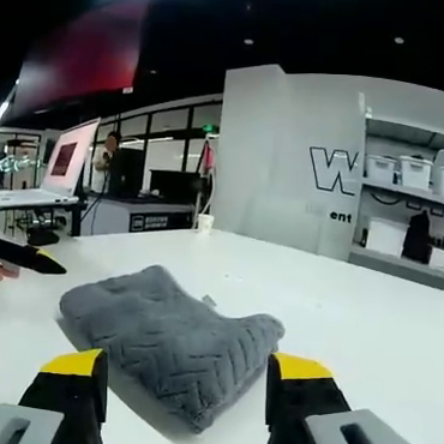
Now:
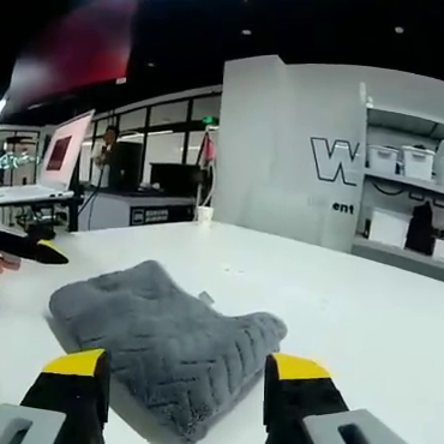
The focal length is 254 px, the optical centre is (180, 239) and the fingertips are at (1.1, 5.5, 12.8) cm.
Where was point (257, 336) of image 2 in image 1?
[258, 334]
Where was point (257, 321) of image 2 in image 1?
[258, 321]
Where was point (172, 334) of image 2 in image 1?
[179, 332]
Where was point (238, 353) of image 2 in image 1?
[241, 349]
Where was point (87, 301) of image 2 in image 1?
[96, 302]
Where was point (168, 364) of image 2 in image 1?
[178, 358]
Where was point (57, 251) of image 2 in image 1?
[55, 261]
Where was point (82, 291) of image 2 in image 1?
[91, 292]
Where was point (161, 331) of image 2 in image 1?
[169, 329]
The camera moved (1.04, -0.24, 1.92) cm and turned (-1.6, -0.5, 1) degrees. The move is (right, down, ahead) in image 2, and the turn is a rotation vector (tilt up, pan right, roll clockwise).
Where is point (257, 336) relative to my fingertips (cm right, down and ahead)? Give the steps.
In image 1: (258, 334)
Lens distortion: noticeable, but triangulation still works here
Corrected for the turn = (258, 334) rotated by (1.6, 0.5, -1) degrees = (261, 325)
Disparity in y = 325 − 336 = -11 px
Pixels from centre = 325 − 239 = 86 px
Depth = (focal length × move down − pixels from centre × move ahead) ÷ disparity = (254 × (-0.24) − 86 × 1.92) ÷ (-11) = (-60.96 − 165.12) ÷ (-11) = -226.08 ÷ (-11) = 20.6 cm
Right of the camera ≈ 6.8 cm
Down from the camera ≈ 8.6 cm
From the fingertips = (right, down, depth) − fingertips = (6.8, 8.6, 20.6) − (1.1, 5.5, 12.8) = (5.7, 3.1, 7.8) cm
Between the fingers? no
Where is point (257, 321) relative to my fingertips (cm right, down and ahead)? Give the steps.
In image 1: (258, 321)
Lens distortion: small
Corrected for the turn = (258, 321) rotated by (1.6, 0.5, -1) degrees = (261, 312)
Disparity in y = 312 − 321 = -9 px, too small to triangulate
Estimated depth ≈ 23.0 cm
Right of the camera ≈ 7.5 cm
Down from the camera ≈ 8.0 cm
From the fingertips = (right, down, depth) − fingertips = (7.5, 8.0, 23.0) − (1.1, 5.5, 12.8) = (6.4, 2.5, 10.2) cm
Between the fingers? no
